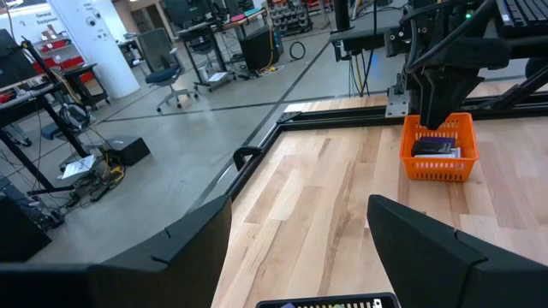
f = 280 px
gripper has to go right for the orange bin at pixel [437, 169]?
yep
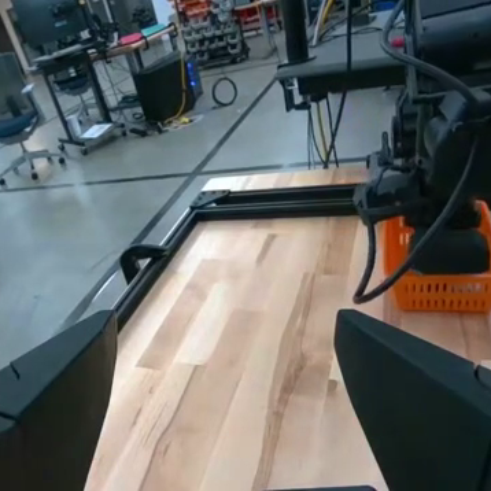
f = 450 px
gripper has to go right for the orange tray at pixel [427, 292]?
yep
